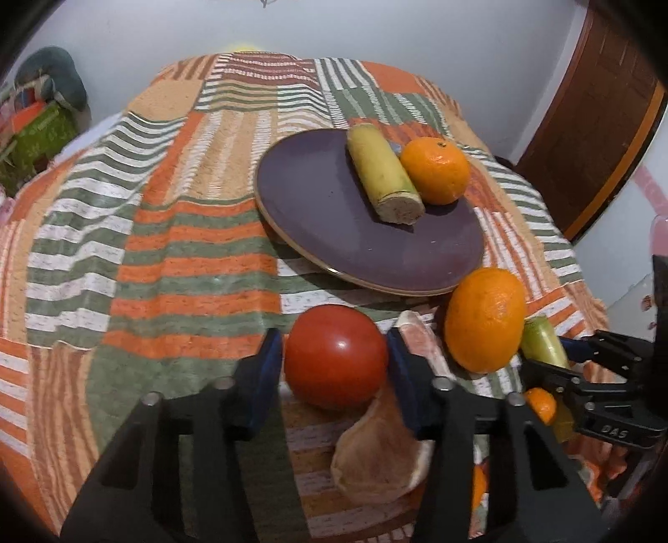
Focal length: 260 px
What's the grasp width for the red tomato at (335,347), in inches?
About 1.6 in, judging by the image.

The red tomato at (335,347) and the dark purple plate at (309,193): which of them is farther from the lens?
Looks like the dark purple plate.

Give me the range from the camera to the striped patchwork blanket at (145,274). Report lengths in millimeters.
Its depth is about 130 mm.

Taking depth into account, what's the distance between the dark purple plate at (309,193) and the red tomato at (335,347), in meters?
About 0.129 m apart.

